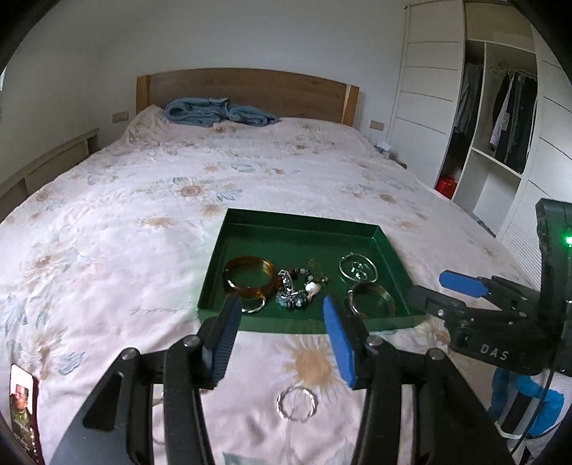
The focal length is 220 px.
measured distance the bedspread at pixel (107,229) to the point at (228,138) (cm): 90.9
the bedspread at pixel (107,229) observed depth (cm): 34.0
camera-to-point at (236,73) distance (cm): 128.8
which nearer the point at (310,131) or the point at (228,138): point at (228,138)
